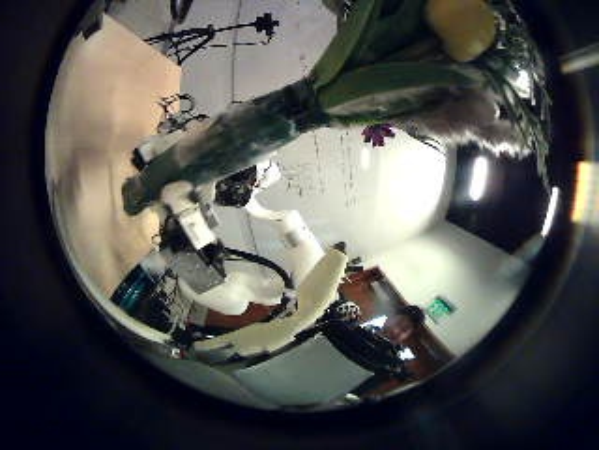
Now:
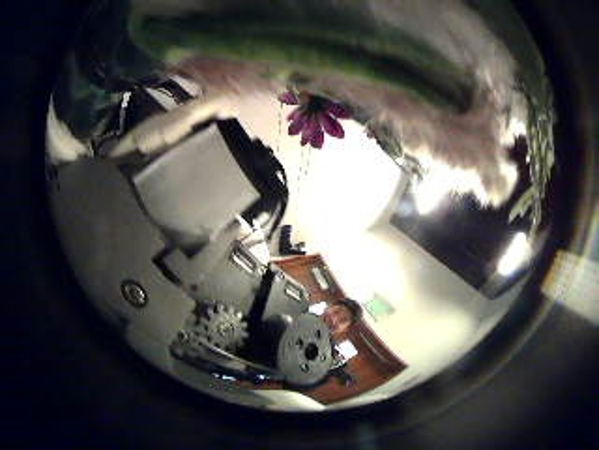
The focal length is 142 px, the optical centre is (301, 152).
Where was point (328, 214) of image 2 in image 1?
[381, 224]
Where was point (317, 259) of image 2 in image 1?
[375, 272]
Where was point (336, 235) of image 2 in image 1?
[392, 244]
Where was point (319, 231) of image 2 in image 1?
[376, 243]
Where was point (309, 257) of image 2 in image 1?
[367, 272]
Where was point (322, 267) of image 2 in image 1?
[381, 279]
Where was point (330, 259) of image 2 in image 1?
[388, 269]
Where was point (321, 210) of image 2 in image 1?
[373, 221]
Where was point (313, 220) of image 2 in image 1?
[367, 232]
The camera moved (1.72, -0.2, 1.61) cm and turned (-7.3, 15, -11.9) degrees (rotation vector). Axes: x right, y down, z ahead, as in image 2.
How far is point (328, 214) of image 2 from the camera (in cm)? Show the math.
Match in image 1: (381, 224)
Lens distortion: too large to triangulate
Depth by eye ~ 138.3 cm
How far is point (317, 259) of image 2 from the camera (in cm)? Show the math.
Match in image 1: (375, 272)
Lens distortion: too large to triangulate
Depth by eye ~ 137.2 cm
